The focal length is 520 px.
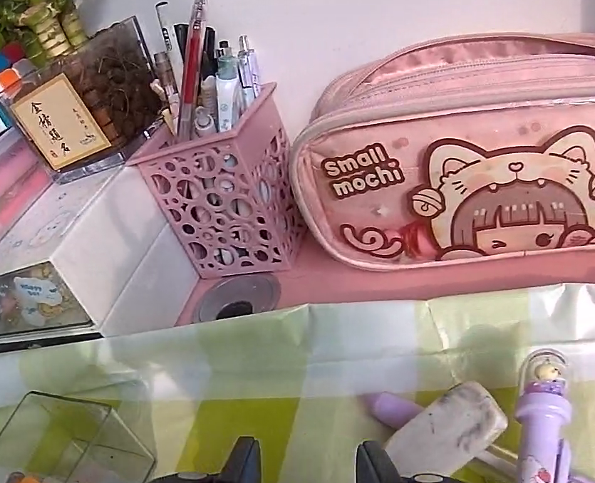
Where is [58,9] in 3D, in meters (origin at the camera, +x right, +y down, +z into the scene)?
(-0.140, -0.143, 0.273)

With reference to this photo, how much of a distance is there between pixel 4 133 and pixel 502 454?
331mm

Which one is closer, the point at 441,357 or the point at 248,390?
the point at 441,357

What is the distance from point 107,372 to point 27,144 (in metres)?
0.159

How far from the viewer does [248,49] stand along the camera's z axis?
31.6 centimetres

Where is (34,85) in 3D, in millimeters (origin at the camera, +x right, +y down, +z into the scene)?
(-154, -98, 280)

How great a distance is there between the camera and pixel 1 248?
0.928 ft

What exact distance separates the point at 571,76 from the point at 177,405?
9.98 inches

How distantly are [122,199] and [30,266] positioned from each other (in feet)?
0.233

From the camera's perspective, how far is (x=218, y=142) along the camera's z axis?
28.5cm

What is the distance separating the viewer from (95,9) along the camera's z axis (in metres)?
0.319

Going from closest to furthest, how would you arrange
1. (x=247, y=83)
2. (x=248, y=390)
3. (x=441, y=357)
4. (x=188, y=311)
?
1. (x=441, y=357)
2. (x=248, y=390)
3. (x=247, y=83)
4. (x=188, y=311)

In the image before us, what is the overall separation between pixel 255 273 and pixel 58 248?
0.440 feet

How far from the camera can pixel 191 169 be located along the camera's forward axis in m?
0.301

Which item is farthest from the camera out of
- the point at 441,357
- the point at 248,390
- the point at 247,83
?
the point at 247,83

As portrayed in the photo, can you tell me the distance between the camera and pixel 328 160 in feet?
0.829

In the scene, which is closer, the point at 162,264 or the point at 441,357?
the point at 441,357

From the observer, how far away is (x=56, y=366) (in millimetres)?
267

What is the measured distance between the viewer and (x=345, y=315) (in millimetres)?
253

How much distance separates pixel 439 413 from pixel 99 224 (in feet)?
0.647

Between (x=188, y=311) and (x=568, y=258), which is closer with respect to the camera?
(x=568, y=258)

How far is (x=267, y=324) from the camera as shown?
0.260 metres

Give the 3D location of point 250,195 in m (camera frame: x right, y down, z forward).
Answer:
(-0.027, -0.026, 0.302)
